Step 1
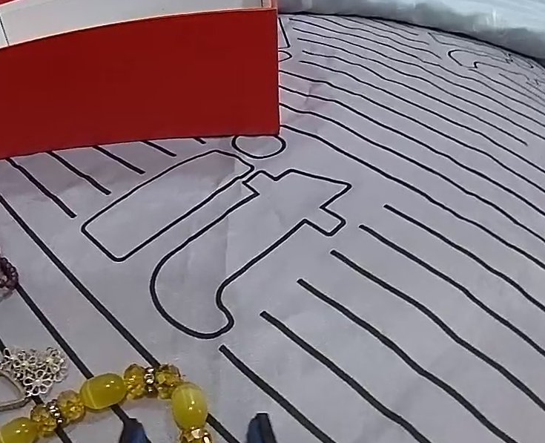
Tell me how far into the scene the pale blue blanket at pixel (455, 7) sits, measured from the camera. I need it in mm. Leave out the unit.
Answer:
366
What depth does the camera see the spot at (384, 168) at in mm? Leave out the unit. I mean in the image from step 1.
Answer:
211
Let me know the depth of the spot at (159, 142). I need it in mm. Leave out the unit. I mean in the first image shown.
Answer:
226
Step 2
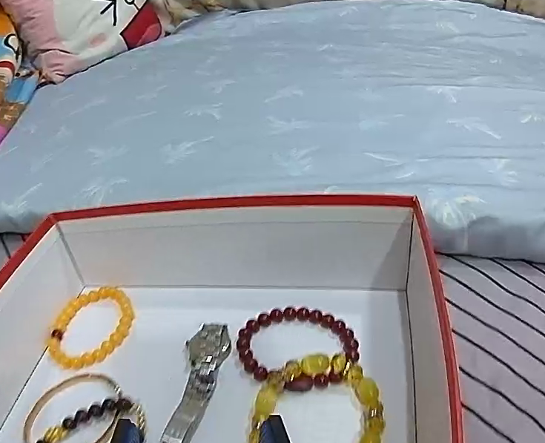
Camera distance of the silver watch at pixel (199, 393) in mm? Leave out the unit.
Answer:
218
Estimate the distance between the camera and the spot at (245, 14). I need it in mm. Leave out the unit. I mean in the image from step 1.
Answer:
186
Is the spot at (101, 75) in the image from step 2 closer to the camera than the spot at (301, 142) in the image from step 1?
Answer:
no
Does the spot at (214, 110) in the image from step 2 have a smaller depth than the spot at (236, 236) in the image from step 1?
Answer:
no
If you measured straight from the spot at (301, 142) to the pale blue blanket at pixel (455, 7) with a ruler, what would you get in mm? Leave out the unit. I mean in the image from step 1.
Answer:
266
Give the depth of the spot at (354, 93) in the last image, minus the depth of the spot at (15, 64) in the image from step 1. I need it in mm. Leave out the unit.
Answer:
296
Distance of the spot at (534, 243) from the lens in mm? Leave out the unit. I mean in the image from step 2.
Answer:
269
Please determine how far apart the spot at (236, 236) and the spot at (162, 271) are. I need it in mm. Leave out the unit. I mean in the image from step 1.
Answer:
32
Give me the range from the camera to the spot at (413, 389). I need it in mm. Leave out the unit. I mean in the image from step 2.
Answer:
213
